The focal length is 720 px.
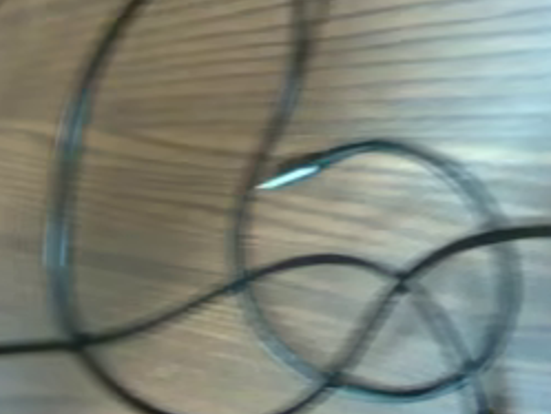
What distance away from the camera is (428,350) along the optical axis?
33.9 cm

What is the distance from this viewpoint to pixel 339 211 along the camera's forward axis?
13.77 inches

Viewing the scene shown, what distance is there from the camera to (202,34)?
37.2cm

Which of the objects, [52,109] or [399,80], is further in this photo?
[52,109]

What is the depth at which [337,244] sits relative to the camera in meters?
0.352

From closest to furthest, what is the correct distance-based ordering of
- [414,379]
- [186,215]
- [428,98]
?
[428,98] → [414,379] → [186,215]

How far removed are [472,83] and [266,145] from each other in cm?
10.6

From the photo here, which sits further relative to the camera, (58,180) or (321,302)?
(58,180)

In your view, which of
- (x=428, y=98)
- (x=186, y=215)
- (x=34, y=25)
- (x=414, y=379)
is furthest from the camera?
(x=34, y=25)

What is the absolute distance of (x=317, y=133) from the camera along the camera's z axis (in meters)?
0.349

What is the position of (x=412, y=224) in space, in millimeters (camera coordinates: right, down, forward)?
(63, 7, 334)

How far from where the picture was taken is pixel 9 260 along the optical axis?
1.510 feet

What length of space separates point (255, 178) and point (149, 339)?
0.118 m

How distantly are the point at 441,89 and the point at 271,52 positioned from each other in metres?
0.088

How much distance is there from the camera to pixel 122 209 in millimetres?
412

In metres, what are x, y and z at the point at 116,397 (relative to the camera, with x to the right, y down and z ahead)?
(-0.094, 0.111, 0.432)

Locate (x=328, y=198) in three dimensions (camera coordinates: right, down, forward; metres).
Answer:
(0.026, -0.005, 0.351)

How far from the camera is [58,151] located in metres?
0.430

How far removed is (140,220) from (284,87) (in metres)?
0.117

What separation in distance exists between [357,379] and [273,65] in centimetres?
15.9

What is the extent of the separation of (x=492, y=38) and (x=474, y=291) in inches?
4.36

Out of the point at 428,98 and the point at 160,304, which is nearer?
the point at 428,98

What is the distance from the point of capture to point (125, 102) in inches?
15.81
